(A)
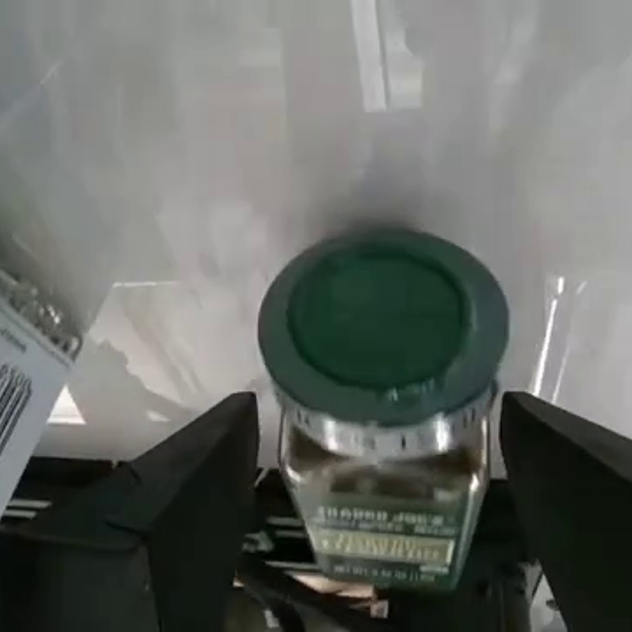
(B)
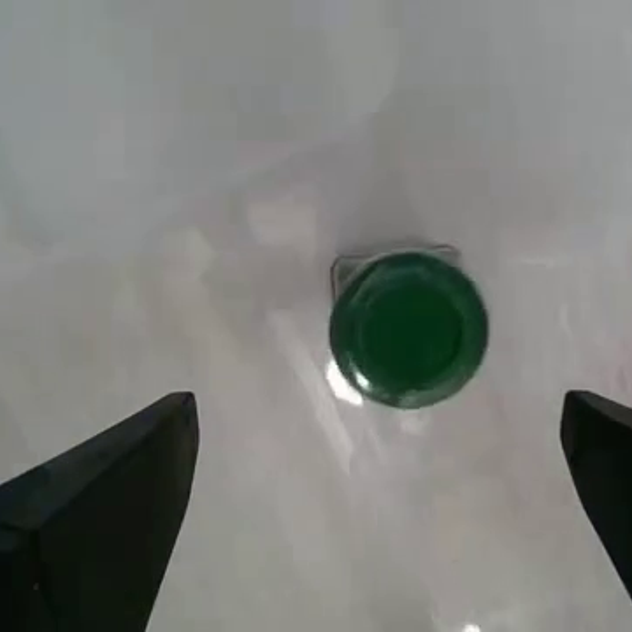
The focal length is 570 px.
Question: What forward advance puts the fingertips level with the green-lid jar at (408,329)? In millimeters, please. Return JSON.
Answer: {"estimate_mm": 40}

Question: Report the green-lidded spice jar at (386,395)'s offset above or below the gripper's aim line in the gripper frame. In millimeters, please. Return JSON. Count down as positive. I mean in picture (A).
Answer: {"down_mm": -12}

